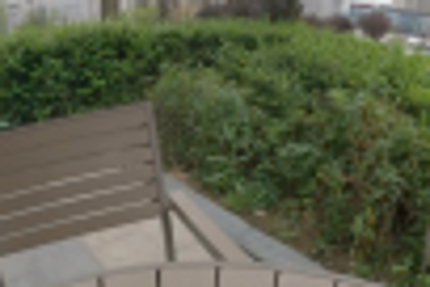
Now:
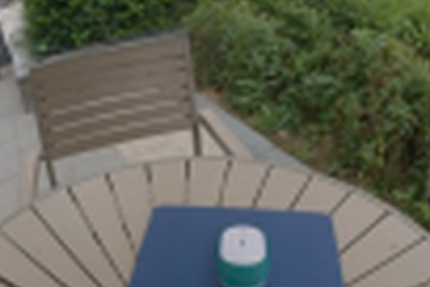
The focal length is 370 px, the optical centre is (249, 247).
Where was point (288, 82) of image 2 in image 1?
[261, 155]
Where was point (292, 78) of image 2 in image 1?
[266, 150]
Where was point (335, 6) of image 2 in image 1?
[304, 68]
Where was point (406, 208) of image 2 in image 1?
[407, 283]
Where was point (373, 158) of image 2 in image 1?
[363, 231]
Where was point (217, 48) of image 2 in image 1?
[183, 123]
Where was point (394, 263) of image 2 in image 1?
out of view
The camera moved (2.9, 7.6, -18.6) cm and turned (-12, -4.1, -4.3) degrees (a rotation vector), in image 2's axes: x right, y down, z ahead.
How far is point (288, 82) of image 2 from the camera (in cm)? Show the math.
Match in image 1: (261, 155)
Lens distortion: too large to triangulate
Depth ≈ 210.5 cm
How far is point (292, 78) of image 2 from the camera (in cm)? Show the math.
Match in image 1: (266, 150)
Lens distortion: too large to triangulate
Depth ≈ 207.9 cm
